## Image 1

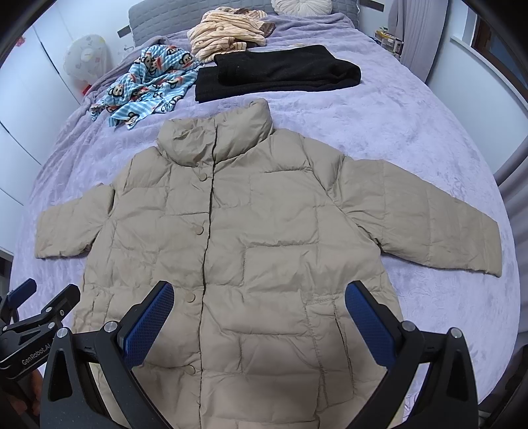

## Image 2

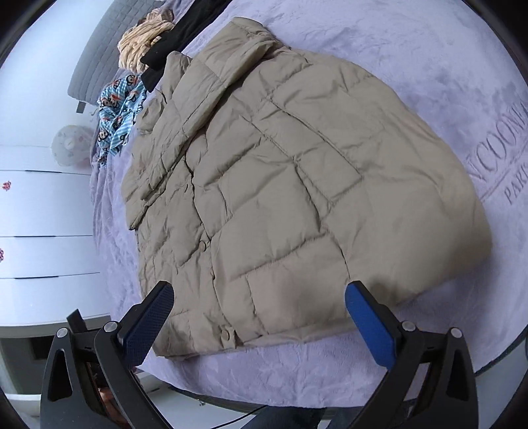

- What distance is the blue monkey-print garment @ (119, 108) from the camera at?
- approx. 65.1 cm
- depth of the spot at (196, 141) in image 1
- approx. 34.1 cm
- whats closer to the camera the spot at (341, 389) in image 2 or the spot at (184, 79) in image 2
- the spot at (341, 389) in image 2
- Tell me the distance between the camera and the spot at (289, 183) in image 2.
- approx. 18.4 cm
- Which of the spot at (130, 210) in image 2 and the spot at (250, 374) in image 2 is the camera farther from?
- the spot at (130, 210) in image 2
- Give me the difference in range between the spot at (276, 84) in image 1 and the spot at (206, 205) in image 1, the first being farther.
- approx. 13.1 cm
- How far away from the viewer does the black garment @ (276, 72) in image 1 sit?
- approx. 46.4 cm
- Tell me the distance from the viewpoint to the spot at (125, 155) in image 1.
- approx. 41.4 cm
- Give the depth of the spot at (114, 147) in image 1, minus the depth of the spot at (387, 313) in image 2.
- 35.9 cm
